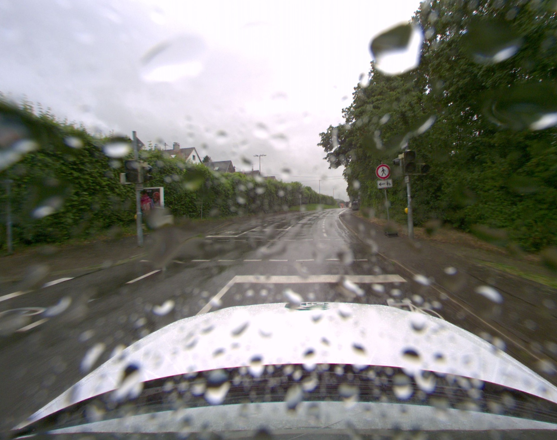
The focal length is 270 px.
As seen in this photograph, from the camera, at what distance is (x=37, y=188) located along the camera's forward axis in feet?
29.3

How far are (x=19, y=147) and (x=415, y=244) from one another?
12.1m

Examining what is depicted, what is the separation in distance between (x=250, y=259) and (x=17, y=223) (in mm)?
6979

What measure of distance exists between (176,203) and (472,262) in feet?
53.8

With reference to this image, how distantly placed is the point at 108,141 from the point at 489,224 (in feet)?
47.5

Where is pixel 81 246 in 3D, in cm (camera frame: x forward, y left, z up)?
(987, 660, -85)

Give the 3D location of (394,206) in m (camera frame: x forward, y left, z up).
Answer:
(12.89, -5.87, 0.69)

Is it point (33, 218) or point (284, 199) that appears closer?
point (33, 218)

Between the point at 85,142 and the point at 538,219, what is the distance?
48.8ft

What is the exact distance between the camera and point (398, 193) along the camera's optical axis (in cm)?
1237

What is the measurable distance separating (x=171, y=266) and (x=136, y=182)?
8392mm

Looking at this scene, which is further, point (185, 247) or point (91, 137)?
point (91, 137)

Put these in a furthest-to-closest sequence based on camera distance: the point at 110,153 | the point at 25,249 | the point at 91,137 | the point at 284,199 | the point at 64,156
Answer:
the point at 284,199 → the point at 110,153 → the point at 91,137 → the point at 64,156 → the point at 25,249

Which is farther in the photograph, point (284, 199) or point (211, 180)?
point (284, 199)

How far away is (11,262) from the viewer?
786 cm

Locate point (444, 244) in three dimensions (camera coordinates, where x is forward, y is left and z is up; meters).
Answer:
(7.81, -5.12, -0.74)

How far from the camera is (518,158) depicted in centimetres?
752

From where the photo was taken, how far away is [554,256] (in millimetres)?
6121

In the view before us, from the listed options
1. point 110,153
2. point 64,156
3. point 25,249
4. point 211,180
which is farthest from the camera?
point 211,180

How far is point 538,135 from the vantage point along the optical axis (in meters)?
7.55

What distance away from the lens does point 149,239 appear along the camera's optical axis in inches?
461

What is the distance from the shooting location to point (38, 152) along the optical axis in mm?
8936

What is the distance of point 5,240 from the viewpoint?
8.47 m
